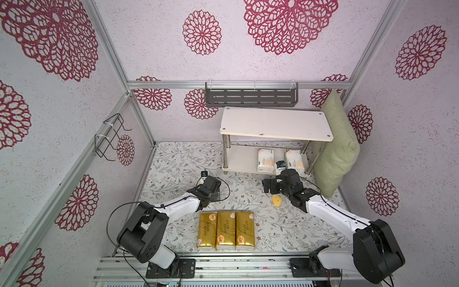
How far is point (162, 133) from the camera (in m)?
1.23
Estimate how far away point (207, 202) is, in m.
0.70
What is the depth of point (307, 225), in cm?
87.8
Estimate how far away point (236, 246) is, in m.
0.76
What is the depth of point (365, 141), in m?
0.89
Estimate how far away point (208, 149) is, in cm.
120.3
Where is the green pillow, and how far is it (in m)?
(335, 157), 0.775 m
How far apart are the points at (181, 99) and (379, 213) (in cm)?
115.2
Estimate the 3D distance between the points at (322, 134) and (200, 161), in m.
0.70
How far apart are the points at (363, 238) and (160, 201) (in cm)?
87.5
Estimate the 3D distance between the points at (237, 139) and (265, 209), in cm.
54.8
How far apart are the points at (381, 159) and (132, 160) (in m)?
1.28
